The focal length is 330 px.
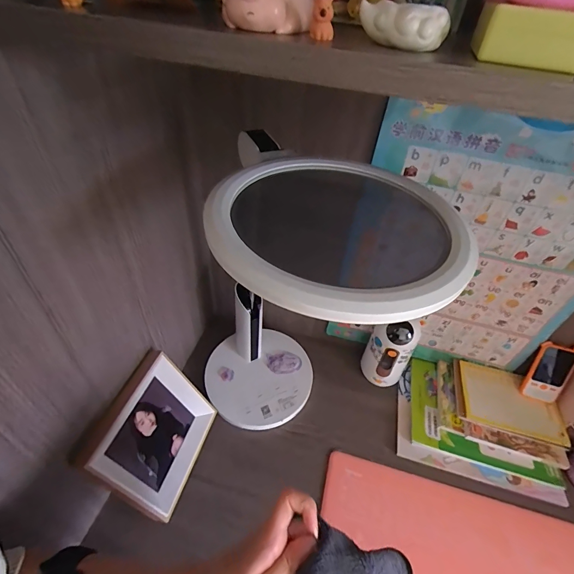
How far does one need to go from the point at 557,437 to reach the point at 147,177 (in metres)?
0.80

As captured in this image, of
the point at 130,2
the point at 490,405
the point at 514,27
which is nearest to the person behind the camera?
the point at 514,27

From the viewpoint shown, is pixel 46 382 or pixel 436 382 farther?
pixel 436 382

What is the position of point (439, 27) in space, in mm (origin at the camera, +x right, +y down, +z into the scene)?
(84, -142, 174)

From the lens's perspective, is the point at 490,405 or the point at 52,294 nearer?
the point at 52,294

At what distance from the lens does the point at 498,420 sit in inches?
24.40

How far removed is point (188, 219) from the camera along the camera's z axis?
0.58 meters

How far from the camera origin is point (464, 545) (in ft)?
1.72

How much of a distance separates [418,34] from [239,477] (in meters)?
0.62

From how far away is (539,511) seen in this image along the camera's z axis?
557mm

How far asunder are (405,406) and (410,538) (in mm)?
209

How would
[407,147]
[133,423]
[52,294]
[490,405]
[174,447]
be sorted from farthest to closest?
[490,405] > [174,447] > [133,423] > [407,147] > [52,294]

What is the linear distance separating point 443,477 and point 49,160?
28.19 inches

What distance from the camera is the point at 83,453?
0.43 metres

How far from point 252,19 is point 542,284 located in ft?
1.88

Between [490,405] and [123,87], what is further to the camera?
[490,405]

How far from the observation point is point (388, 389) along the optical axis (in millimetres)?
693

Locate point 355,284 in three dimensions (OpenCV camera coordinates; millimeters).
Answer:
(136, -7, 659)

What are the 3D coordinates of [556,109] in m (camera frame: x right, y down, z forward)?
(0.138, -0.091, 0.164)

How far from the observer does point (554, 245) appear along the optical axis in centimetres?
47.7

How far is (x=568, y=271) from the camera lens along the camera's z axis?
1.642ft

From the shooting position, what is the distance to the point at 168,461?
54.8 cm

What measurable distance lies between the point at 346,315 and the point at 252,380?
20.25 inches
